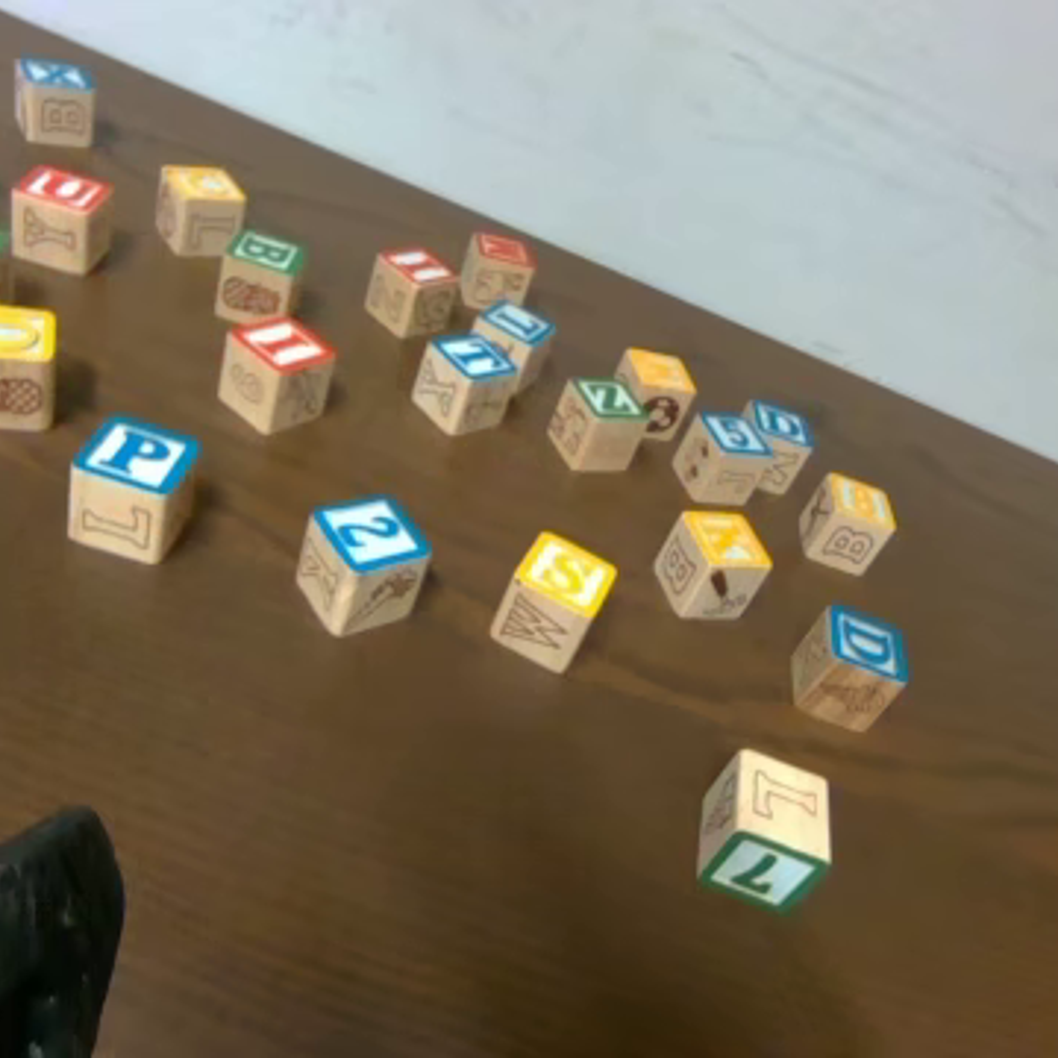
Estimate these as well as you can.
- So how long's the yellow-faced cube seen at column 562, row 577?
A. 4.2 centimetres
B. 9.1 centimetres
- A. 4.2 centimetres
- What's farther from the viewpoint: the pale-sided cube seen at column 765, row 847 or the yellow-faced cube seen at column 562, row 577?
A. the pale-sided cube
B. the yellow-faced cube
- B. the yellow-faced cube
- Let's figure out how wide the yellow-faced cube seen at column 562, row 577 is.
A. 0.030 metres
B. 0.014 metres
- A. 0.030 metres
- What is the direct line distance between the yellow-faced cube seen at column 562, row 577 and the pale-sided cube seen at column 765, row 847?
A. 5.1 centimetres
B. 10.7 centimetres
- B. 10.7 centimetres
